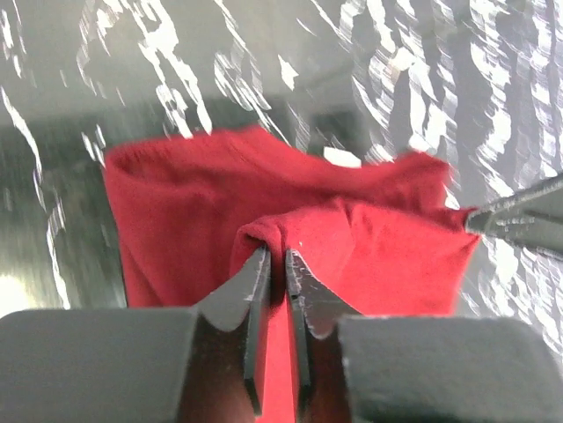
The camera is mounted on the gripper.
**How far must I push the gripper forward so the fingertips line up with the maroon cloth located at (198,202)?**
About 0.044 m, forward only.

**Determine whether the maroon cloth is positioned to the right of the gripper in the frame.**
no

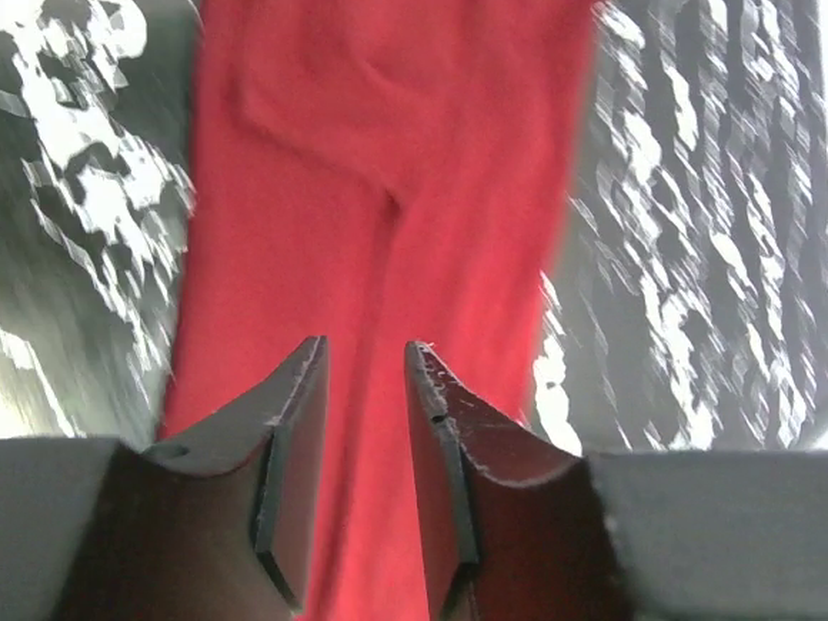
**How far must I push the gripper forward so the fingertips line up with the maroon cloth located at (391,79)?**
About 0.181 m, forward only.

**Determine whether the maroon cloth is positioned to the right of the gripper in the frame.**
yes

